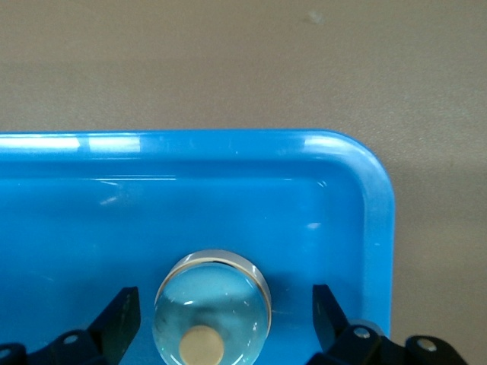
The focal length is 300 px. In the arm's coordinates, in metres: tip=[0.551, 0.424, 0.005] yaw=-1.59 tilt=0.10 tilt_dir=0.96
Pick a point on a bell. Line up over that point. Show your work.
Bell: at (211, 316)
Spot straight below the gripper: (225, 290)
Error right in the image ≈ -0.003 m
Error up in the image ≈ 0.001 m
Image right, in the arm's axes = (cos(yaw), sin(yaw)) = (cos(-1.59), sin(-1.59)) = (-0.019, -1.000)
Image up, in the arm's axes = (-sin(yaw), cos(yaw)) = (1.000, -0.019)
Move = error right · image right + error up · image up = -0.003 · (-0.019, -1.000) + 0.001 · (1.000, -0.019) = (0.001, 0.003) m
Target = tip + move = (0.551, 0.424) + (0.001, 0.003) = (0.552, 0.427) m
Length of the move = √(0.001² + 0.003²) = 0.003 m
Lined up to begin with (within 0.02 m)? 0.003 < 0.02, so yes
